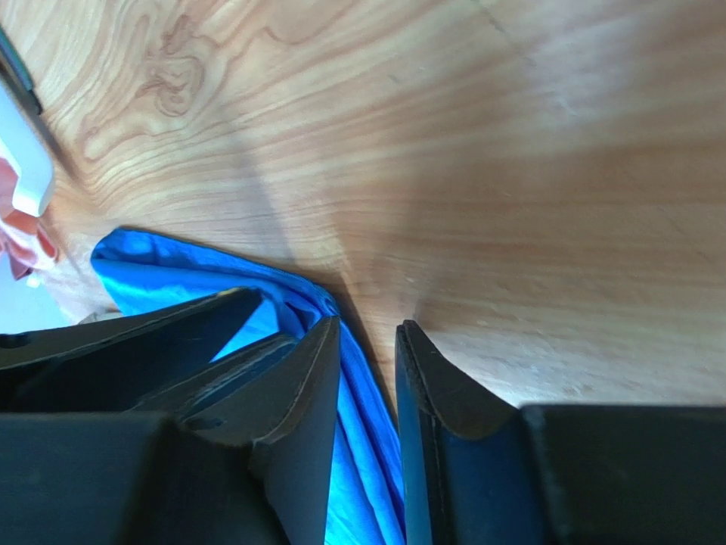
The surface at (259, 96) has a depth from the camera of 0.147 m.
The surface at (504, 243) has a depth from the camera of 0.113 m.
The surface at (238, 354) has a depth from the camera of 0.162 m.
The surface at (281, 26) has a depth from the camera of 0.125 m.
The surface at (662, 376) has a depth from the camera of 0.102 m.
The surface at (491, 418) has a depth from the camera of 0.073 m.
